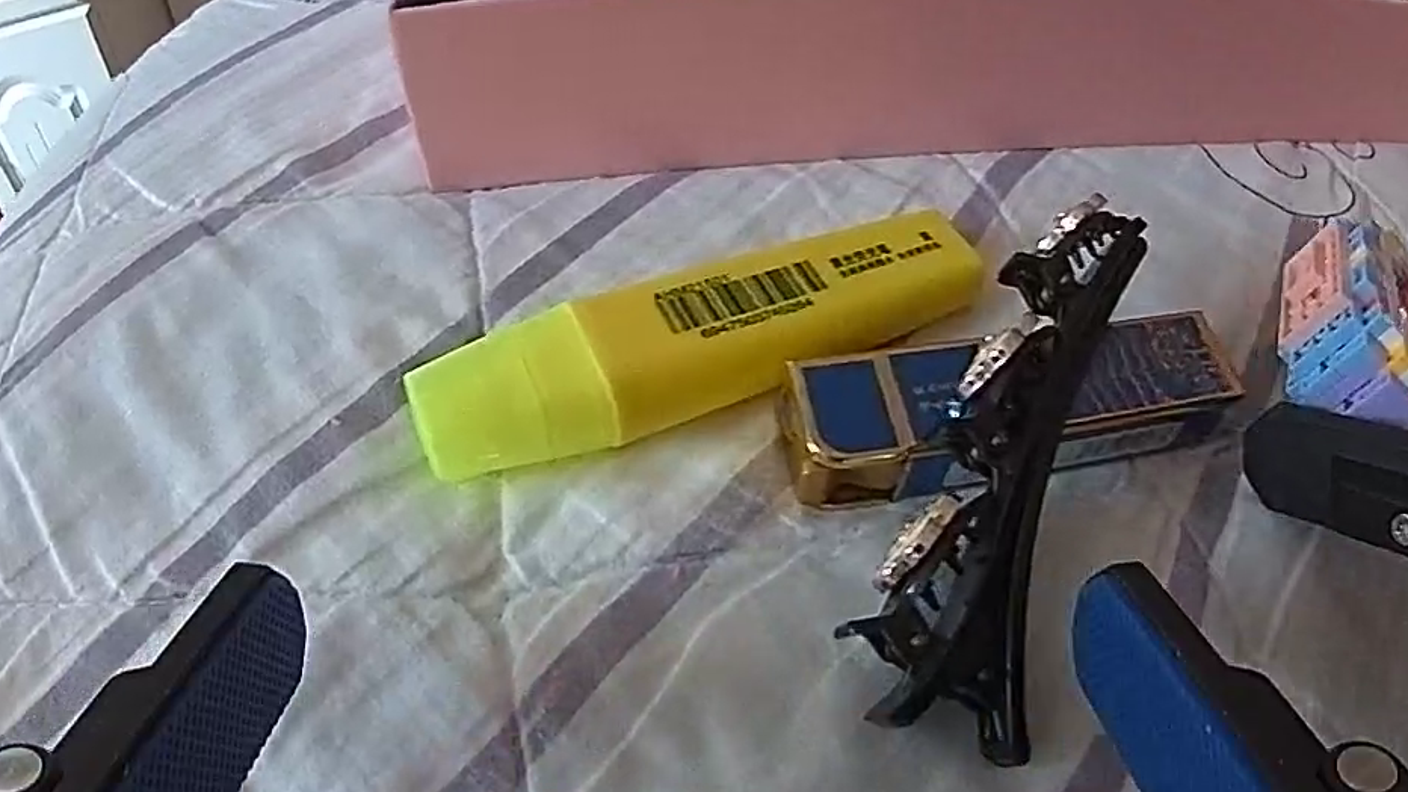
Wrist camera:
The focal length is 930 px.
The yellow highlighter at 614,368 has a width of 2.4 centimetres.
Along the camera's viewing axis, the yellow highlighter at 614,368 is 14.4 centimetres out.
